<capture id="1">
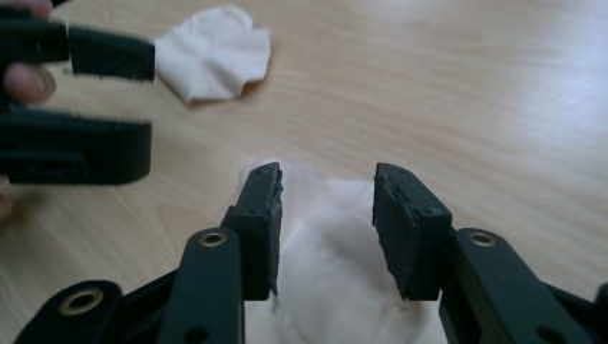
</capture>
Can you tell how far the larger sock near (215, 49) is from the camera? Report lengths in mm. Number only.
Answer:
238
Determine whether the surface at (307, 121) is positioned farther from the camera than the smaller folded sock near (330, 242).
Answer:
yes
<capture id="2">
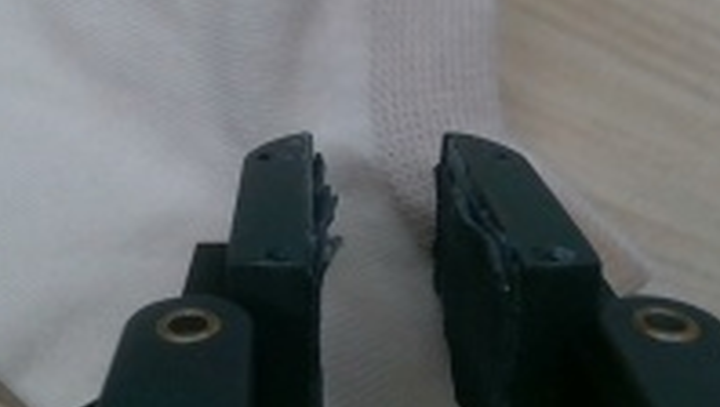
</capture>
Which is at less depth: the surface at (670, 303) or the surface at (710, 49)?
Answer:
surface at (670, 303)
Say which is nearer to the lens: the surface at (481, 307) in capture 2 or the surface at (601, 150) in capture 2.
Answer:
surface at (481, 307) in capture 2
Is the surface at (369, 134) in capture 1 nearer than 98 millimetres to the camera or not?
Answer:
no
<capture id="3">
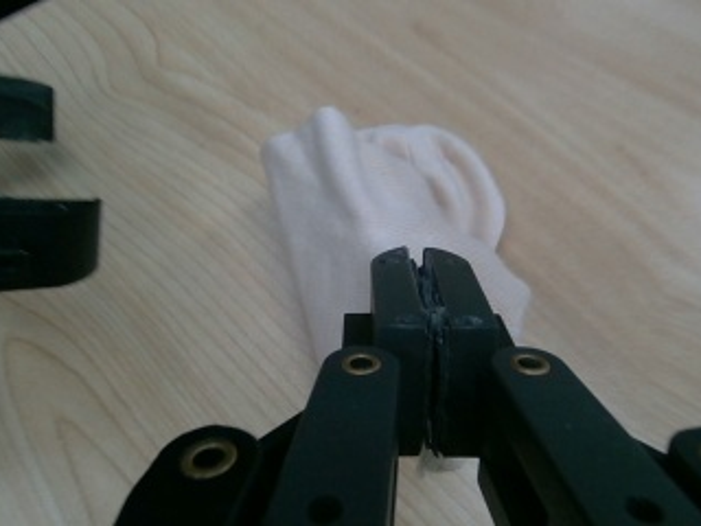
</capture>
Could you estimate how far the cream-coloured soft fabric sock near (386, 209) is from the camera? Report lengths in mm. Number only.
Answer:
137
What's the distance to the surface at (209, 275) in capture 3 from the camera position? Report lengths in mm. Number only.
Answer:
180
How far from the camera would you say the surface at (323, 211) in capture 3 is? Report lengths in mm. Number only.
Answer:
147
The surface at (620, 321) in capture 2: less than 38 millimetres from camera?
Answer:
no
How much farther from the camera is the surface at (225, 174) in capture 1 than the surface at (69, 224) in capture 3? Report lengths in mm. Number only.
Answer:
56
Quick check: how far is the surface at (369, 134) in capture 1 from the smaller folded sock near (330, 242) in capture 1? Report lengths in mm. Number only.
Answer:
71
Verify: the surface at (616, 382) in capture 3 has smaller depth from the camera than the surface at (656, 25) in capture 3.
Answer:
yes
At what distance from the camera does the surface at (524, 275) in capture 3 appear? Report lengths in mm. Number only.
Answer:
169
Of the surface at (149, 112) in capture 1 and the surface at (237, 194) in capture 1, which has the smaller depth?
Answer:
surface at (237, 194) in capture 1
